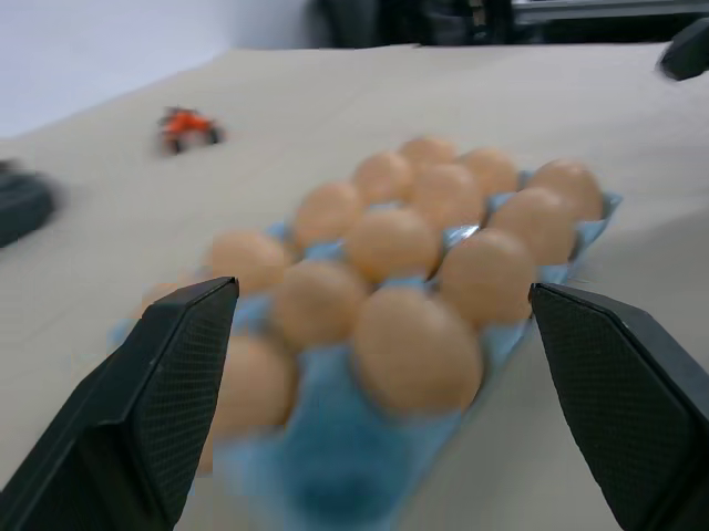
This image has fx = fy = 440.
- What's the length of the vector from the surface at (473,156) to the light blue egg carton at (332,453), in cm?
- 18.9 cm
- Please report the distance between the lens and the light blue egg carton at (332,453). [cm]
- 13.5 cm
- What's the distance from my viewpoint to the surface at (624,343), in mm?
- 69 mm
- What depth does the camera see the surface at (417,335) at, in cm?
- 14.3 cm
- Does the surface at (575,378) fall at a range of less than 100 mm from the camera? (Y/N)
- Y
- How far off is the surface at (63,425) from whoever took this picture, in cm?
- 5.7 cm
